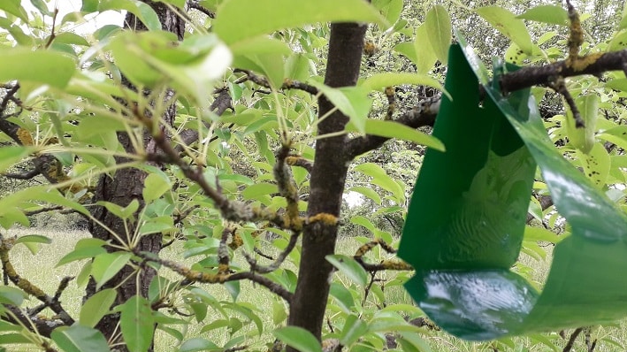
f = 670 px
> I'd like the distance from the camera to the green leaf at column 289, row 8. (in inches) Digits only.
9.7
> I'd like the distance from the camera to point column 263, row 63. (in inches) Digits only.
14.3
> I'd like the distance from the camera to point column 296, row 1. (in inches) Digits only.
9.7
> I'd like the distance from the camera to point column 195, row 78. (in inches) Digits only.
8.3
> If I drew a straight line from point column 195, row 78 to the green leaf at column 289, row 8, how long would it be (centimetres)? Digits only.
5.5
